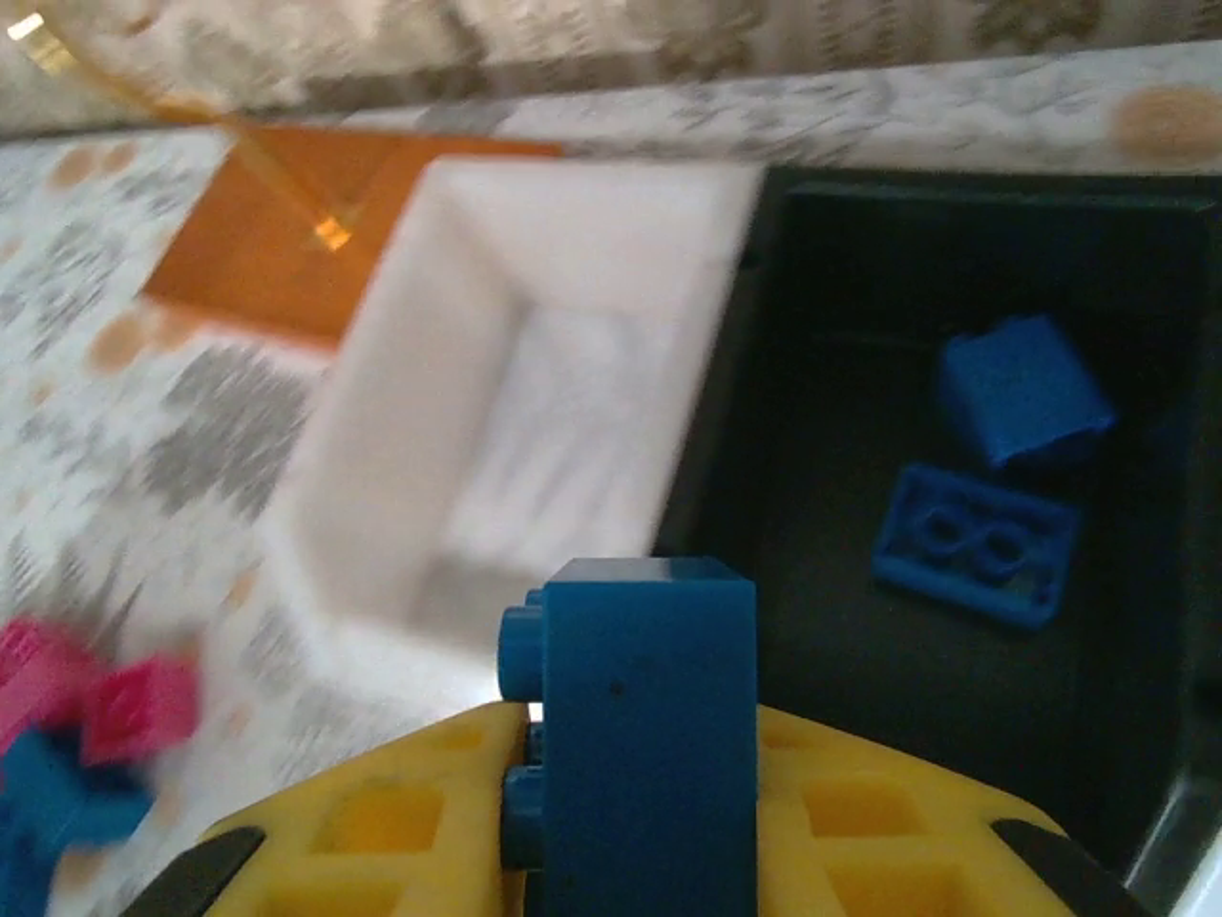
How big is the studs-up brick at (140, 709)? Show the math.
Actual size: about 3.5 cm
Edge pixels: (140, 663), (140, 759)
Size in the image = 759 - 663 = 96 px
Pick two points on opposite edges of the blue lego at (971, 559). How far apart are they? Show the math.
Actual size: about 3.5 cm
Edge pixels: (957, 603), (996, 487)
Size in the image = sqrt((996 - 957)^2 + (603 - 487)^2) = 122 px
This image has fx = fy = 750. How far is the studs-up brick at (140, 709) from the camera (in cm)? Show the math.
Distance from the camera = focal length * actual size / size in the image = 750 * 3.5 / 96 = 27.3 cm
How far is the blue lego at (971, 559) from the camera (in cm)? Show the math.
Distance from the camera = focal length * actual size / size in the image = 750 * 3.5 / 122 = 21.5 cm
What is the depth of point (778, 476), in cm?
25.7
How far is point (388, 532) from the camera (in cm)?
26.4
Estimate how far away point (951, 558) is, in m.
0.215
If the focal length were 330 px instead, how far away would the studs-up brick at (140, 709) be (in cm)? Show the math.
Distance from the camera = focal length * actual size / size in the image = 330 * 3.5 / 96 = 12.0 cm
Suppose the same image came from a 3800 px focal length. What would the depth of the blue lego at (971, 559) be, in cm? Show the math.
Distance from the camera = focal length * actual size / size in the image = 3800 * 3.5 / 122 = 109.0 cm
